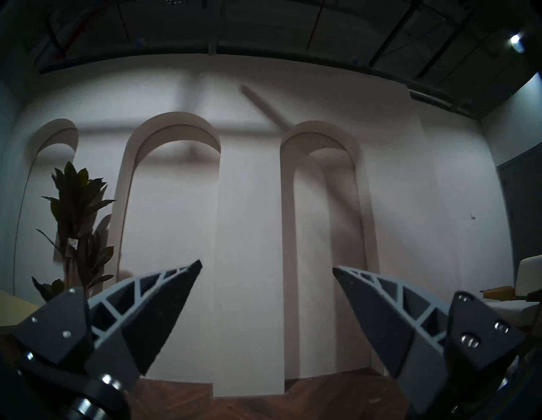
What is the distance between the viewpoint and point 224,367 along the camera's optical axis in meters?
1.259

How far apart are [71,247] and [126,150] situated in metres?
0.870

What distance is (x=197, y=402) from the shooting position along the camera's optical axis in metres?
1.096

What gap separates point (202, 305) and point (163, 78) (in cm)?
208.2

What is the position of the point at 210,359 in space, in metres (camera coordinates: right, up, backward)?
(-0.428, -1.118, -1.416)

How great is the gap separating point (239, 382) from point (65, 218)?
1.615 metres

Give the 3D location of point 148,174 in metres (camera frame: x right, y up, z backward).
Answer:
(-1.047, 0.315, -1.735)

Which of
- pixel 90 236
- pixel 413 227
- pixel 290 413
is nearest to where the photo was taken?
pixel 290 413

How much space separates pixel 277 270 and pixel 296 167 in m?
0.984

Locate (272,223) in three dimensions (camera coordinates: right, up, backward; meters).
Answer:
(0.036, -0.103, -1.566)

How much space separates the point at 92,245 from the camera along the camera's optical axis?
4.172 feet

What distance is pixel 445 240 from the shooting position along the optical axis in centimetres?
173.0

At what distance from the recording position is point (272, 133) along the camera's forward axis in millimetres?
1781

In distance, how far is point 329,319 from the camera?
5.281 feet

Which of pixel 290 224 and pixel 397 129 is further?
pixel 397 129

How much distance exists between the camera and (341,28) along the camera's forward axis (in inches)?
118.82

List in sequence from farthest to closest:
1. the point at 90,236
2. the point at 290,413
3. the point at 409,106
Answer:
the point at 409,106, the point at 90,236, the point at 290,413

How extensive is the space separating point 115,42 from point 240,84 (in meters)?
2.400

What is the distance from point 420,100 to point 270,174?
2.655 m

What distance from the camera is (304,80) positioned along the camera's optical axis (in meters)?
2.008

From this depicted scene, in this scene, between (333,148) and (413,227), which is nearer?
(413,227)

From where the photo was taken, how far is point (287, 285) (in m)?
1.646

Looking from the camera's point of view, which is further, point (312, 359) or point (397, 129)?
point (397, 129)
